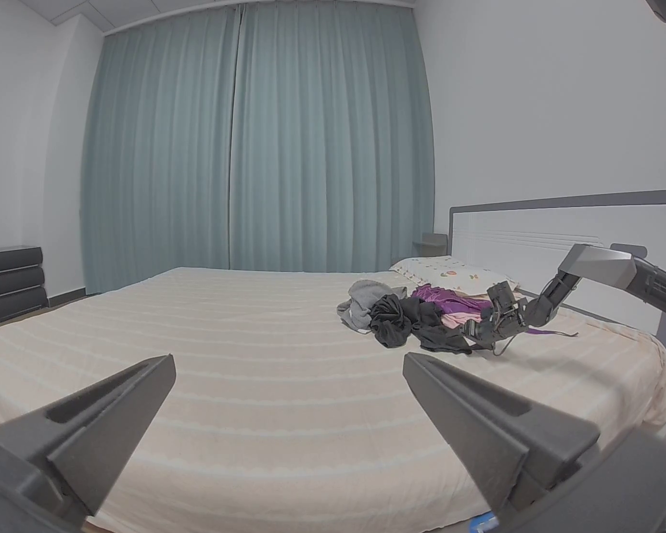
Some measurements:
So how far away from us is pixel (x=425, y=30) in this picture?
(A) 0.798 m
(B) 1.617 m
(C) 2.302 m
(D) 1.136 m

(B)

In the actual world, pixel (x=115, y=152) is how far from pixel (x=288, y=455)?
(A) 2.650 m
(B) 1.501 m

(A)

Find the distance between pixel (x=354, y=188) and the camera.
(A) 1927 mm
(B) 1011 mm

(A)

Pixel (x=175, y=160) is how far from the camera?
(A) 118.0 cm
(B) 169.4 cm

(B)

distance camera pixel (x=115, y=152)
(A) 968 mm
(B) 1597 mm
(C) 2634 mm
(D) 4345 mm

(B)

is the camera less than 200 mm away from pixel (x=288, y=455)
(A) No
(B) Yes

(A)

